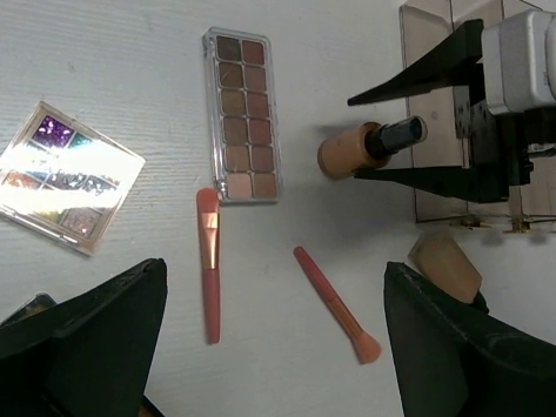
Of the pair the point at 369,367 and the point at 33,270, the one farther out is the point at 369,367.
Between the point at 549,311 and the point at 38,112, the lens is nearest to the point at 38,112.
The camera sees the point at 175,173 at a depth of 32.2 centimeters.
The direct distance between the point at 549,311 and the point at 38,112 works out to 55.5 centimeters.
